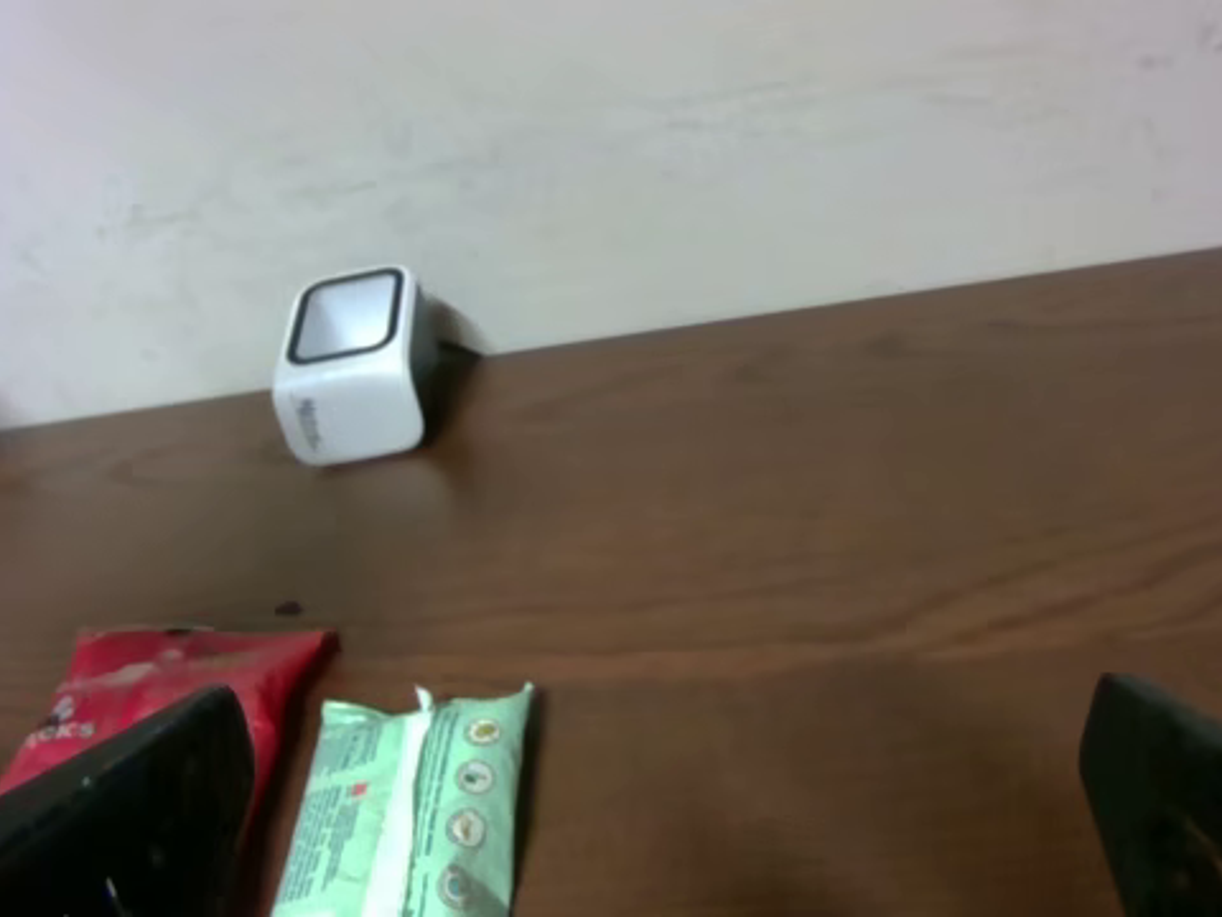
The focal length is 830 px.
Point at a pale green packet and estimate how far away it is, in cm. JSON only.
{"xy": [403, 826], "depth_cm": 25.4}
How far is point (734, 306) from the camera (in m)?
0.610
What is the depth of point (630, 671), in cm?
33.0
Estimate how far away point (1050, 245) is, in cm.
57.8
